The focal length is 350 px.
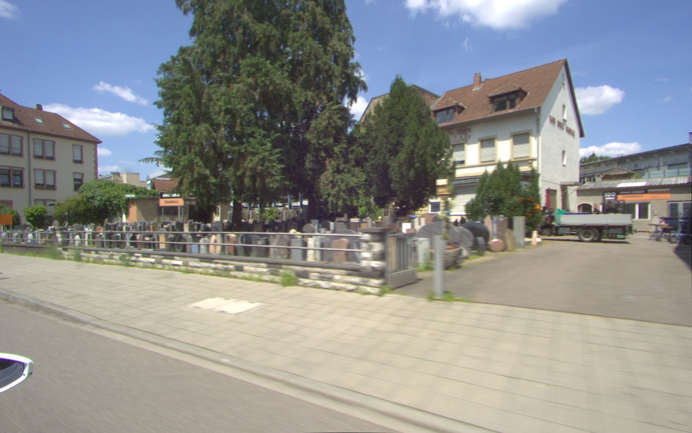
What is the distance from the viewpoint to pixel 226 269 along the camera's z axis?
8.43m

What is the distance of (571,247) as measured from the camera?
45.2ft

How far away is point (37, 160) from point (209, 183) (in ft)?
137

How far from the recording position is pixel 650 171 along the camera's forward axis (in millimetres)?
34656

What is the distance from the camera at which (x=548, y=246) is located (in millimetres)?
14027

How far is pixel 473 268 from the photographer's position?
344 inches

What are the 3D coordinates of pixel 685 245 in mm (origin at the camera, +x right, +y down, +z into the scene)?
(14802, 941, 15448)

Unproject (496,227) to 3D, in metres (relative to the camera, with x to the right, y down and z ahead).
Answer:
(6.04, 0.18, 14.21)

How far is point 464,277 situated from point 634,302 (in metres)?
2.90

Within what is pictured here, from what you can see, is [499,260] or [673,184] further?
[673,184]

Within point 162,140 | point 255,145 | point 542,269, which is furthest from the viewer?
point 162,140

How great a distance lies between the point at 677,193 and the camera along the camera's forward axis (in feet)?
84.4

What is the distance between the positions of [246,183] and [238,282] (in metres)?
5.99

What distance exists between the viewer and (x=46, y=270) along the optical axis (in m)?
10.2

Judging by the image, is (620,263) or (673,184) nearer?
(620,263)

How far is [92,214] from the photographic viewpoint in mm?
32602

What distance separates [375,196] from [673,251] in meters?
12.1

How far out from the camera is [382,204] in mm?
20541

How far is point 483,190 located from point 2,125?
160ft

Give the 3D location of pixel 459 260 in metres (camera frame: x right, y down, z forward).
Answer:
(3.20, 1.03, 10.03)

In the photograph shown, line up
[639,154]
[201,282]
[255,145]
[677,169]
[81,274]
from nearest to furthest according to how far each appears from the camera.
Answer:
[201,282] → [81,274] → [255,145] → [677,169] → [639,154]

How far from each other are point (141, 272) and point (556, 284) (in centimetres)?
960
